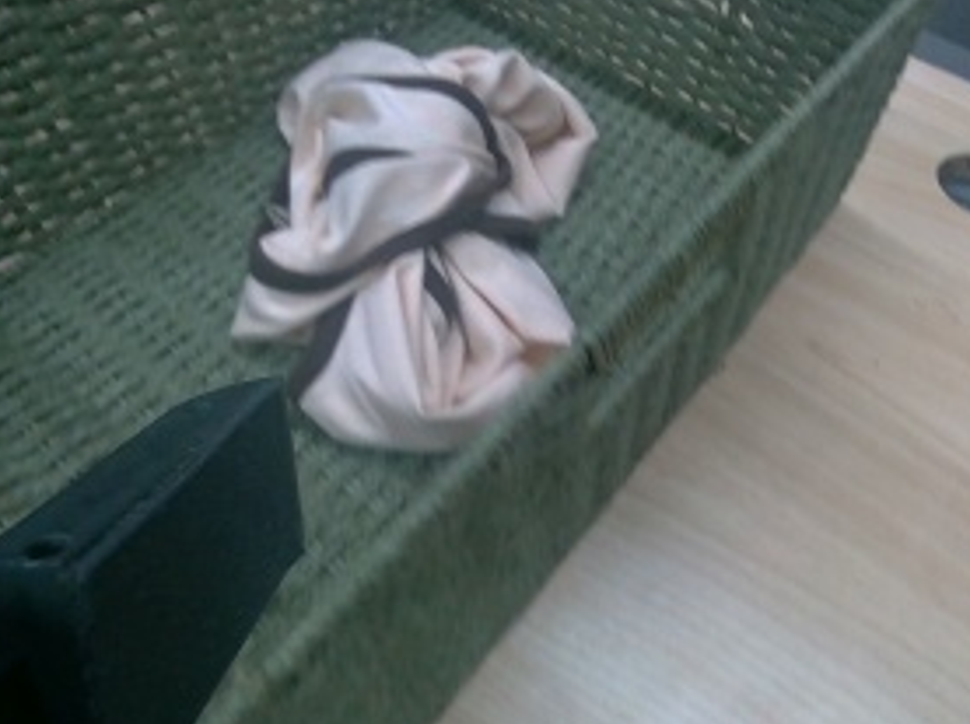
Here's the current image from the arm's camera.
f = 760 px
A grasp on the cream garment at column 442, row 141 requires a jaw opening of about 12cm.
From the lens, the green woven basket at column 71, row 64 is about 29cm away.
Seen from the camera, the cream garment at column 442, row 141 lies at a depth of 29cm.
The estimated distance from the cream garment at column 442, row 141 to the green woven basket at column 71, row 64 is 15cm.
